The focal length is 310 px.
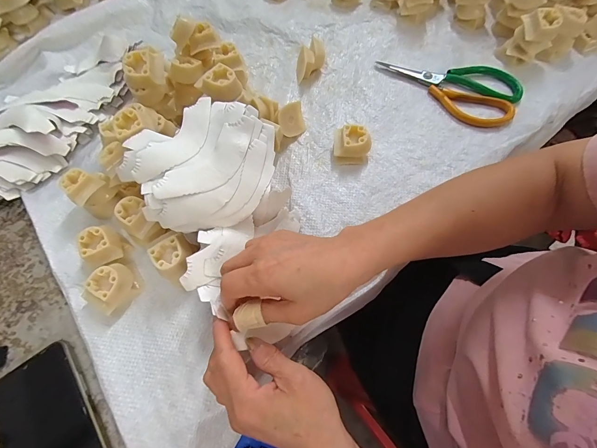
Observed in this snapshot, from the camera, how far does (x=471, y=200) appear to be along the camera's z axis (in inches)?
9.92

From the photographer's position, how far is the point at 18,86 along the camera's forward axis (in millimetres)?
450

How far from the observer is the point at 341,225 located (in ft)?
1.151

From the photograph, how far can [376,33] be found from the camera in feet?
1.588

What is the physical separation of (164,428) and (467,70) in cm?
56.1

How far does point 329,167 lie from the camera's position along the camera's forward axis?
387 mm

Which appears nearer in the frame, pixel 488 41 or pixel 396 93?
pixel 396 93

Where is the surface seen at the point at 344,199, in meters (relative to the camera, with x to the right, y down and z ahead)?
(0.055, -0.029, 0.365)

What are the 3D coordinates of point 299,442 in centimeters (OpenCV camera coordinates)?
(0.1, 15.2, 21.2)

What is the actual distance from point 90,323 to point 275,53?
44.6 centimetres

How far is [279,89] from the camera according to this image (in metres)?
0.447

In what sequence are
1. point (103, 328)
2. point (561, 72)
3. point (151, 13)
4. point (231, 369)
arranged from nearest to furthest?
point (231, 369) → point (103, 328) → point (561, 72) → point (151, 13)

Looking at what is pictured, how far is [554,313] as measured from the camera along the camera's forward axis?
0.808 feet

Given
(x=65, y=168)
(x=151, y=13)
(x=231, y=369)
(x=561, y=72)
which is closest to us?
(x=231, y=369)

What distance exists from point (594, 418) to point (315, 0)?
63.6 cm

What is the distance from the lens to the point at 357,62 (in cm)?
45.8

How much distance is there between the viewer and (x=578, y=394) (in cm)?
18.1

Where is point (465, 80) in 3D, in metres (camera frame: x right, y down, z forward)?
(0.235, -0.201, 0.432)

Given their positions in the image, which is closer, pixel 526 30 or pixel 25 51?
pixel 526 30

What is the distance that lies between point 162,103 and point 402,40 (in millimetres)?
377

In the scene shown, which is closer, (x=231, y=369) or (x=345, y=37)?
(x=231, y=369)

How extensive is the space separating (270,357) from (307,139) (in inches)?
10.84
